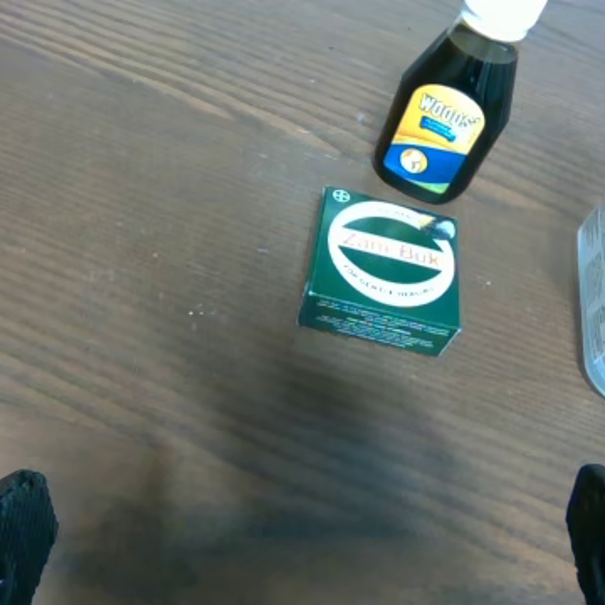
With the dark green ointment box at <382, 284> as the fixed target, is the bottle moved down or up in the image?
down
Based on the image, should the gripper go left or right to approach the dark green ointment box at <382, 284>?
right
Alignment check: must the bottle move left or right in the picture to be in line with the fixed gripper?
left
